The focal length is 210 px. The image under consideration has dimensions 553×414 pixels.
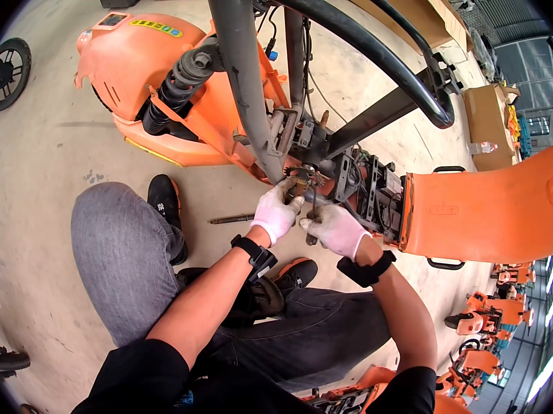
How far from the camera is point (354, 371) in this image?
859mm

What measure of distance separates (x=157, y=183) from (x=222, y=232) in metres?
0.24

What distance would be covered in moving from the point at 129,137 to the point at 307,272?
619mm

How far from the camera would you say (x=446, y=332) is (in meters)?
1.25

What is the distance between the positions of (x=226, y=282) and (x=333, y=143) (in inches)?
12.72

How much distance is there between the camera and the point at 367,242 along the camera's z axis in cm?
29.0

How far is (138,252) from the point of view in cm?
17.7

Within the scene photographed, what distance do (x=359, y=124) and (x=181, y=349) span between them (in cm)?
44.6

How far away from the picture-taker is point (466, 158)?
44.66 inches

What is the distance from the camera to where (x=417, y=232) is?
0.53 meters

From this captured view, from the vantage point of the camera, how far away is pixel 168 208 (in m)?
0.50

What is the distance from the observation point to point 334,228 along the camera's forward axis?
1.022 feet

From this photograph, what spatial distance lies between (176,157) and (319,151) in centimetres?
28.4

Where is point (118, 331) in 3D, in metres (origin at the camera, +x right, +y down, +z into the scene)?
(-0.202, 0.157, 0.179)

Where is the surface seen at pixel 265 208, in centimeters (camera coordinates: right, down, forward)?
(-1.8, 0.2, 36.3)

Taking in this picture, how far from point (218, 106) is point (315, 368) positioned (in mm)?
467

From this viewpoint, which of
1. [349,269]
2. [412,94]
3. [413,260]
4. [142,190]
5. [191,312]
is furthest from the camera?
[413,260]

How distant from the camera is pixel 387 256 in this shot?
283mm

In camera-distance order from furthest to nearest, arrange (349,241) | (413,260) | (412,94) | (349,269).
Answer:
(413,260) > (349,269) > (349,241) > (412,94)

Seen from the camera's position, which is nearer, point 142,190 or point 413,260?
point 142,190

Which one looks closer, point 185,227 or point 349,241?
point 349,241

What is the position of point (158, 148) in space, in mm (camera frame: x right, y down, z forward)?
(-217, -108, 340)

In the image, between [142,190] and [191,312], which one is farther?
[142,190]
